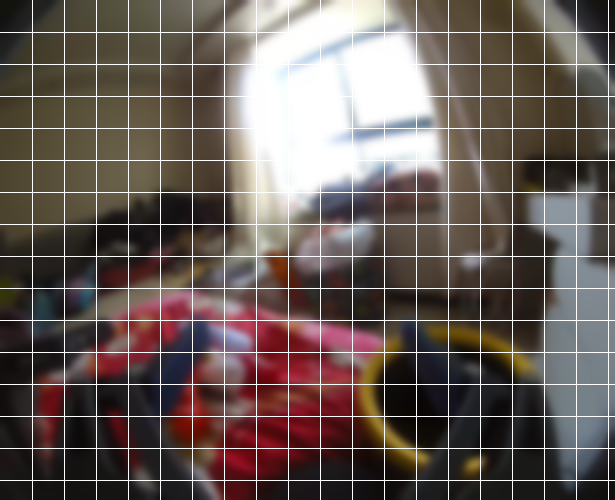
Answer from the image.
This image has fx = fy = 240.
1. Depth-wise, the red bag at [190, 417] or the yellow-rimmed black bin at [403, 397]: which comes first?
The red bag
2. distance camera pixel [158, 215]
1600 millimeters
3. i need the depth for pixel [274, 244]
1936 millimeters
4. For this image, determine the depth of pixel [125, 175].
1846 millimeters
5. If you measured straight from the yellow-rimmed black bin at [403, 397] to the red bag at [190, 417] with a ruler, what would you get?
298 millimeters
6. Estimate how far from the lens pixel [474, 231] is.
1050 millimeters
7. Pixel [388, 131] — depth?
1932 millimeters
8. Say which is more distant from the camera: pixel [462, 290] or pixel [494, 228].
Pixel [462, 290]
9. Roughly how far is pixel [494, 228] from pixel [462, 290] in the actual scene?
397 millimeters
